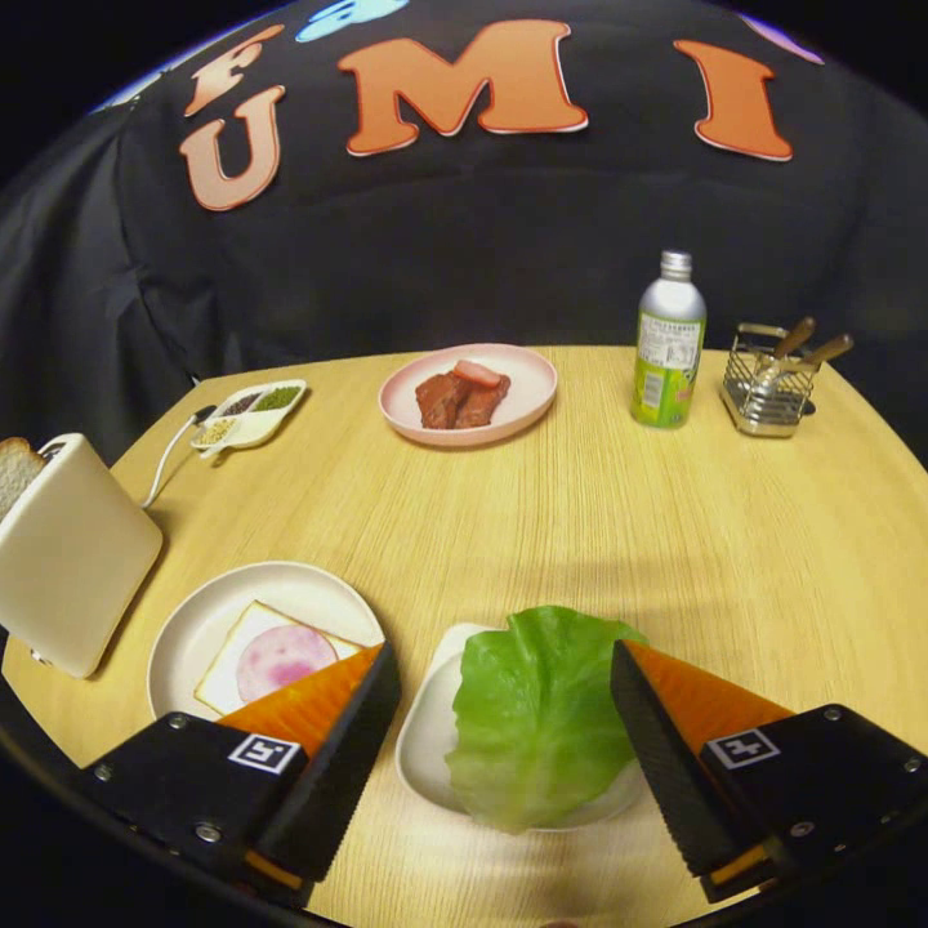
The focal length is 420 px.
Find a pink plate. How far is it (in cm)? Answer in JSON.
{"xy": [509, 358], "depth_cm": 53.5}
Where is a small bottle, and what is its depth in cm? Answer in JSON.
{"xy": [669, 307], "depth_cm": 31.4}
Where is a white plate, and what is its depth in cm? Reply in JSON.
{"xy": [303, 590], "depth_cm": 28.0}
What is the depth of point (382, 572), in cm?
31.4
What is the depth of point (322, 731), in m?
0.081
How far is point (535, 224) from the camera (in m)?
0.509
